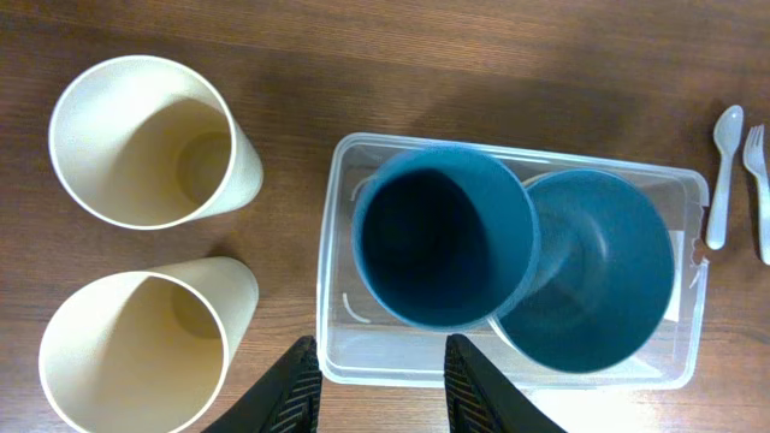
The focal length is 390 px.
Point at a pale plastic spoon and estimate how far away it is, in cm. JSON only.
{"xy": [728, 126], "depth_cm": 43.0}
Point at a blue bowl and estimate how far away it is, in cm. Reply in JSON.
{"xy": [586, 318], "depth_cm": 36.7}
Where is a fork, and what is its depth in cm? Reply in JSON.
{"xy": [752, 146], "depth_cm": 43.8}
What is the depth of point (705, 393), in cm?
44.0
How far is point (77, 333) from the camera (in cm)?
21.5
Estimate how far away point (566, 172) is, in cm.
31.0
